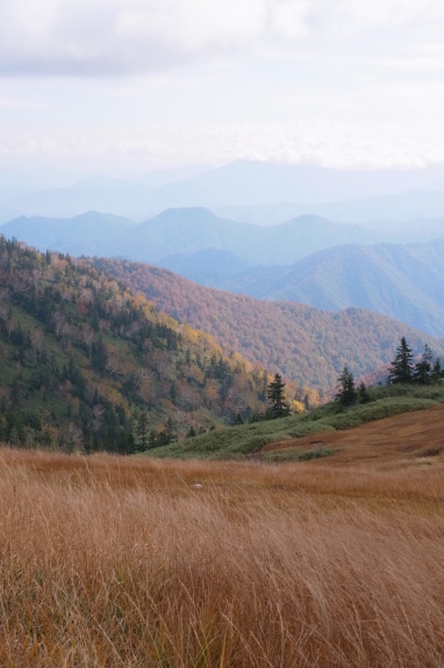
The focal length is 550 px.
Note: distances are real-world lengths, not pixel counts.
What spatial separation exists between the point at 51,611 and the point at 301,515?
450 centimetres

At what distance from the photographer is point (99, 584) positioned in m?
3.52

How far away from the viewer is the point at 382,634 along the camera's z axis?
9.94 ft

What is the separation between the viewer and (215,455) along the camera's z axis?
3327cm

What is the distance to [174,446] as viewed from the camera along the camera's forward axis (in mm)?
46148

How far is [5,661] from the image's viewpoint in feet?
8.36

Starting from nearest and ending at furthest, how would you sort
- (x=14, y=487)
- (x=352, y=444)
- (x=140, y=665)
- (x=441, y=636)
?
(x=140, y=665)
(x=441, y=636)
(x=14, y=487)
(x=352, y=444)

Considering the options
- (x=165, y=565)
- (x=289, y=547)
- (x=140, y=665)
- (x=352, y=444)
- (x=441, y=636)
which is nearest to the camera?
(x=140, y=665)

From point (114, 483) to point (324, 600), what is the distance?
6.52 metres

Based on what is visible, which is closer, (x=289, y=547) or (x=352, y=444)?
(x=289, y=547)

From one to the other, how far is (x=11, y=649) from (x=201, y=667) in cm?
92

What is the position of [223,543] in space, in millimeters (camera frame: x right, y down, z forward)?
(14, 1708, 4475)

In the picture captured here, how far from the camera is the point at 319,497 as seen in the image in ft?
31.0

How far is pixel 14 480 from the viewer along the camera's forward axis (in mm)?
7368

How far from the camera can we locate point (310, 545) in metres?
4.51

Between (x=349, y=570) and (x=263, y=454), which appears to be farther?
(x=263, y=454)

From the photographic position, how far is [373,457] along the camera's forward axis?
2326 centimetres

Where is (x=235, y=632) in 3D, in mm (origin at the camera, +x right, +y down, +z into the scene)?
(74, 1656, 3042)

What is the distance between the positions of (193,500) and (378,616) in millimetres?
4017

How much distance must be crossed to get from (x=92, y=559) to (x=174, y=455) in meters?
36.8

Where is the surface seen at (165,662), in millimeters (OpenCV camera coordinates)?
(-283, 1656, 2760)

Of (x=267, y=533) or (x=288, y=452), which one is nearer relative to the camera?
(x=267, y=533)
